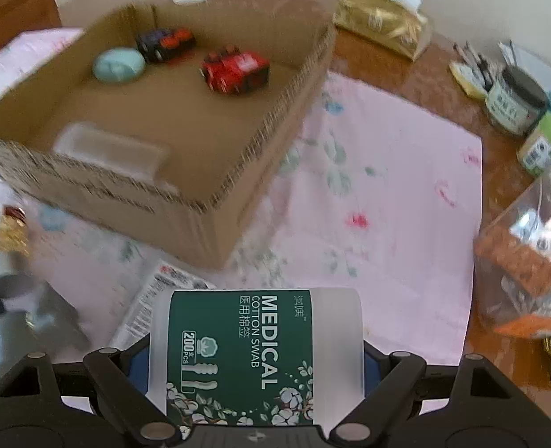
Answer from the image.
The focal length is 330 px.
For the cardboard box @ (226, 214) versus the cotton swab tub @ (256, 354), the deeper object is the cardboard box.
Measured from the camera, the thin floral pink cloth @ (392, 203) is 266 mm away.
The estimated distance from the polished wooden table @ (401, 87) to the thin floral pink cloth @ (392, 203) is 186 mm.
distance from pixel (371, 365) to the cardboard box @ (226, 214) is roughly 106 mm
The camera's distance to pixel (249, 225) comes out to 242 mm.
The image puts the polished wooden table @ (401, 87) at a depth of 361 mm.
For pixel (442, 299) versus pixel (295, 417), the deeper object is pixel (442, 299).
